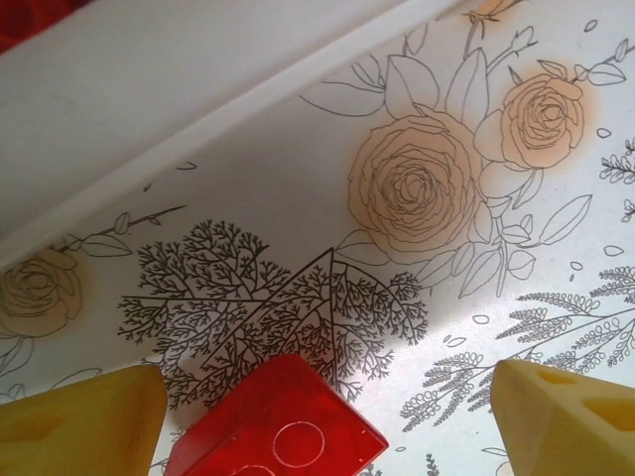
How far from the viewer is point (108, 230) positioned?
0.099 meters

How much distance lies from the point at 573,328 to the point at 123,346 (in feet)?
0.451

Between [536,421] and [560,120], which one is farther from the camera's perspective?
[560,120]

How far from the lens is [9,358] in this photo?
0.331 ft

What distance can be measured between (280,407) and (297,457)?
15 mm

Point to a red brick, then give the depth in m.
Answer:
(279,427), 0.088 m

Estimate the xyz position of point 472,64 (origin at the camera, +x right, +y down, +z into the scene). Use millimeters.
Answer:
(41, -47, 104)

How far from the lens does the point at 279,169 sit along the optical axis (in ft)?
0.334

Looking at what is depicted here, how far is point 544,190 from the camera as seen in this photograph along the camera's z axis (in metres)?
0.114

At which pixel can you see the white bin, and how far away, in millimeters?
(130,89), 56 millimeters

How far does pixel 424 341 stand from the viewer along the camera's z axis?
117 mm

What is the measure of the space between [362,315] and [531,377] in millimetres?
47

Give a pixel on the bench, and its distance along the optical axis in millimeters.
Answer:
(516, 249), 116 millimeters

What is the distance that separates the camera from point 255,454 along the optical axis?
0.292ft

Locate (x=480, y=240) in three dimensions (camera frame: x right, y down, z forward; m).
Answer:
(0.047, 0.001, 0.114)

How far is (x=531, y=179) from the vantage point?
0.369ft

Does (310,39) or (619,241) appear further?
(619,241)

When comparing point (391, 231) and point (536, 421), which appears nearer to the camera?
point (536, 421)

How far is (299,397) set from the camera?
0.088 metres

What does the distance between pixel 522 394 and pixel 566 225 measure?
0.061 meters
